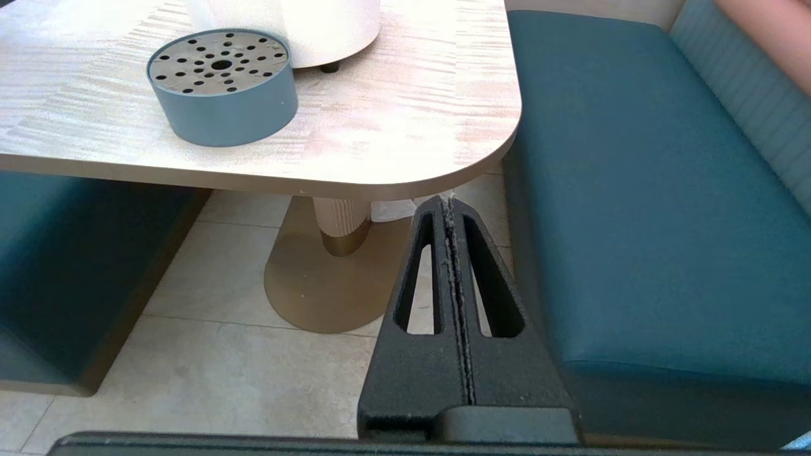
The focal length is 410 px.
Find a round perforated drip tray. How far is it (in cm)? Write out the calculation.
Pixel: (218, 62)
Edges: (149, 67), (288, 57)
Apparent span = sqrt((288 - 149)^2 + (67 - 57)^2) = 139 px
Real span ≈ 11.8 cm
Distance = focal length * real span / apparent span = 410 * 11.8 / 139 = 34.8 cm
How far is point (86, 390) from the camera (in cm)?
89.6
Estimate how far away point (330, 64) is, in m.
0.437
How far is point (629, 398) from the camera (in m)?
0.638
